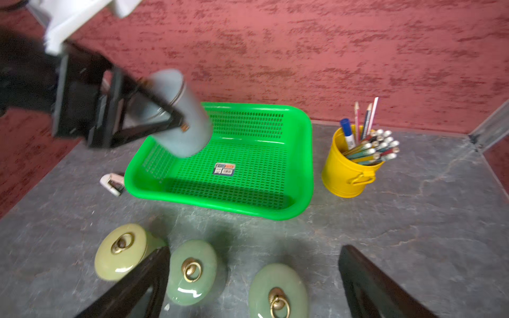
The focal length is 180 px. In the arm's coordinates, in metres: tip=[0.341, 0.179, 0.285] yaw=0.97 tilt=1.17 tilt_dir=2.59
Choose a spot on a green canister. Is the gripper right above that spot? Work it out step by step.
Green canister: pixel (278, 295)
Where the gripper would land: (269, 293)
Offset right in the image ≈ 0.011 m
Offset up in the image ≈ -0.001 m
Image right, in the arm's axes = (cos(yaw), sin(yaw)) = (cos(0.97), sin(0.97)) = (0.565, 0.825)
Image up, in the arm's axes = (-sin(yaw), cos(yaw)) = (-0.825, 0.565)
Move = offset right · image right + offset up · image up = 0.011 · (0.565, 0.825) + (-0.001) · (-0.825, 0.565) = (0.007, 0.009) m
Target = tip + move = (0.341, 0.179) + (0.007, 0.009) = (0.348, 0.188) m
Distance to move = √(0.007² + 0.009²) = 0.011 m
Lined up (within 0.02 m)? 0.011 < 0.02, so yes
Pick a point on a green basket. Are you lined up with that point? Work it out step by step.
Green basket: pixel (260, 139)
Where the gripper would land: (269, 293)
Offset right in the image ≈ -0.008 m
Offset up in the image ≈ 0.336 m
Image right, in the arm's axes = (cos(yaw), sin(yaw)) = (cos(0.97), sin(0.97)) = (0.565, 0.825)
Image up, in the arm's axes = (-sin(yaw), cos(yaw)) = (-0.825, 0.565)
Move = offset right · image right + offset up · image up = -0.008 · (0.565, 0.825) + 0.336 · (-0.825, 0.565) = (-0.282, 0.183) m
Target = tip + move = (0.341, 0.179) + (-0.282, 0.183) = (0.059, 0.362) m
Distance to move = √((-0.282)² + 0.183²) = 0.336 m
Lined up (within 0.02 m)? 0.336 ≥ 0.02, so no
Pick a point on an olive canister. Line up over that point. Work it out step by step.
Olive canister: pixel (129, 243)
Where the gripper would land: (269, 293)
Offset right in the image ≈ -0.218 m
Offset up in the image ≈ 0.062 m
Image right, in the arm's axes = (cos(yaw), sin(yaw)) = (cos(0.97), sin(0.97)) = (0.565, 0.825)
Image up, in the arm's axes = (-sin(yaw), cos(yaw)) = (-0.825, 0.565)
Move = offset right · image right + offset up · image up = -0.218 · (0.565, 0.825) + 0.062 · (-0.825, 0.565) = (-0.174, -0.145) m
Target = tip + move = (0.341, 0.179) + (-0.174, -0.145) = (0.167, 0.034) m
Distance to move = √((-0.174)² + (-0.145)²) = 0.226 m
Lined up already (within 0.02 m)? 0.226 ≥ 0.02, so no
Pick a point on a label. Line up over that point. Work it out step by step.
Label: pixel (223, 169)
Where the gripper would land: (269, 293)
Offset right in the image ≈ -0.108 m
Offset up in the image ≈ 0.252 m
Image right, in the arm's axes = (cos(yaw), sin(yaw)) = (cos(0.97), sin(0.97)) = (0.565, 0.825)
Image up, in the arm's axes = (-sin(yaw), cos(yaw)) = (-0.825, 0.565)
Move = offset right · image right + offset up · image up = -0.108 · (0.565, 0.825) + 0.252 · (-0.825, 0.565) = (-0.269, 0.053) m
Target = tip + move = (0.341, 0.179) + (-0.269, 0.053) = (0.072, 0.232) m
Distance to move = √((-0.269)² + 0.053²) = 0.274 m
Lined up already (within 0.02 m)? 0.274 ≥ 0.02, so no
